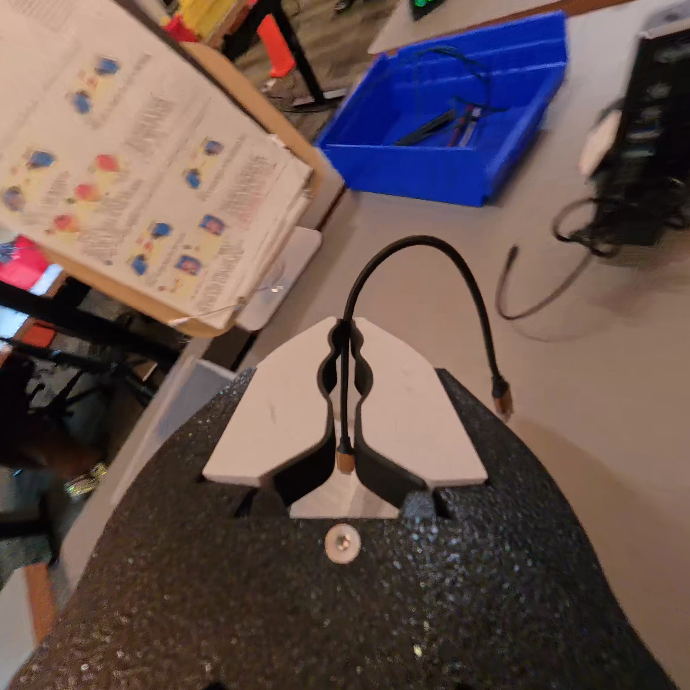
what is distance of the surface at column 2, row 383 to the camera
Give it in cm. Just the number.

144.1

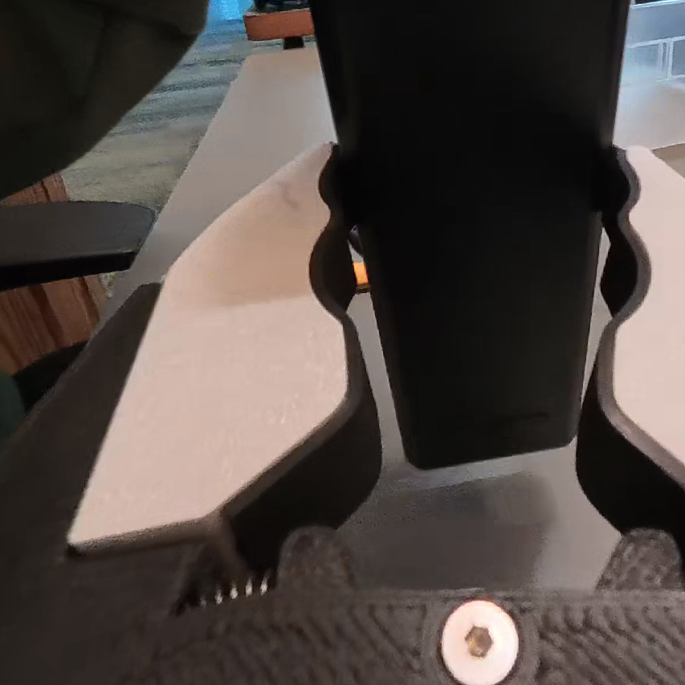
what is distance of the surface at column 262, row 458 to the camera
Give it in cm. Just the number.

7.6

